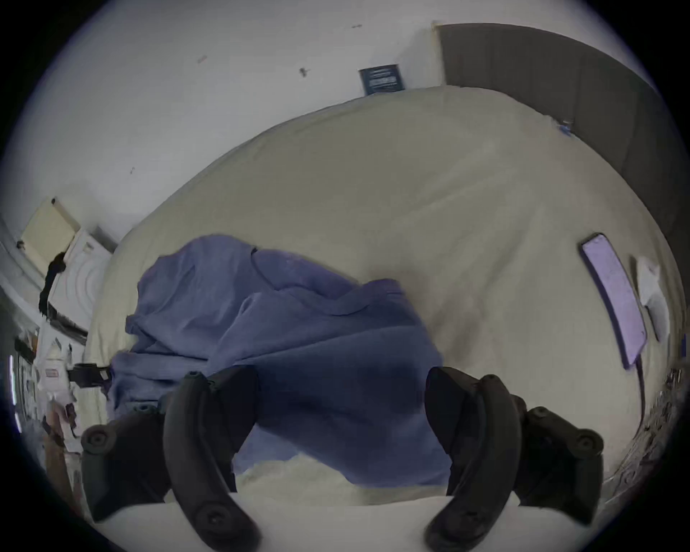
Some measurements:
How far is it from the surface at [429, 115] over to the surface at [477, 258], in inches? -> roughly 15.0 inches
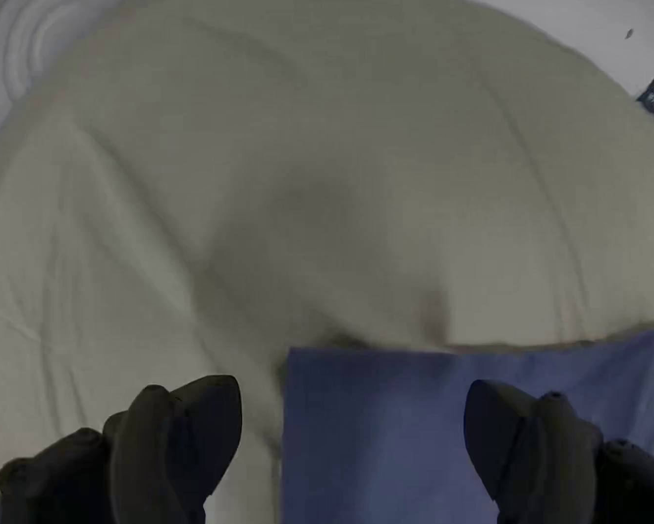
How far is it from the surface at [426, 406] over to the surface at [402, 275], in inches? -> roughly 3.0 inches
